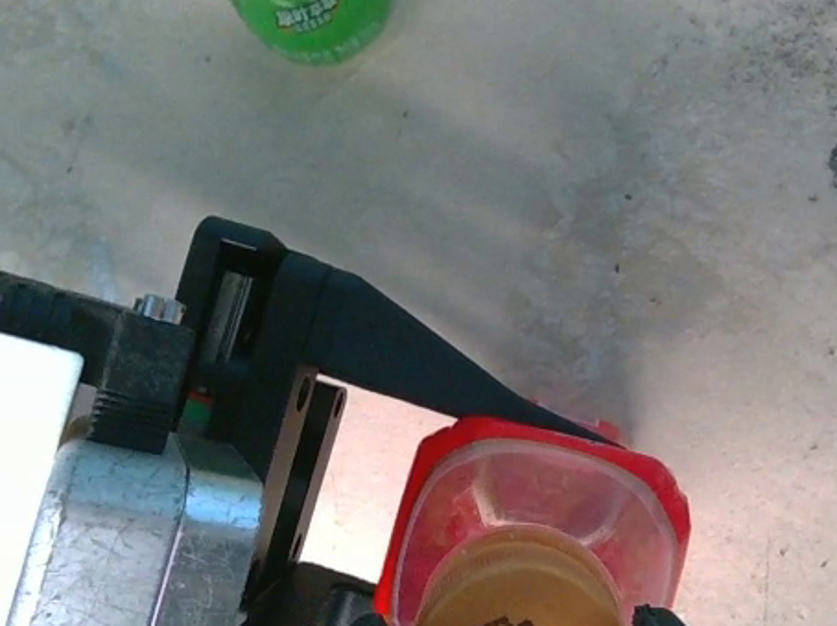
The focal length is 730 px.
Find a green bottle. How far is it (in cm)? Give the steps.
Position in the image: (314, 11)
Edges: (240, 14), (388, 14)
Apparent size = 388 − 240 = 148 px
Real size ≈ 6.0 cm
Depth = focal length × real size ÷ apparent size = 730 × 6.0 ÷ 148 = 29.6 cm
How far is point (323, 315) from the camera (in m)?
0.141
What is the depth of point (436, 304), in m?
0.318
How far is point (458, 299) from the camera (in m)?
0.317
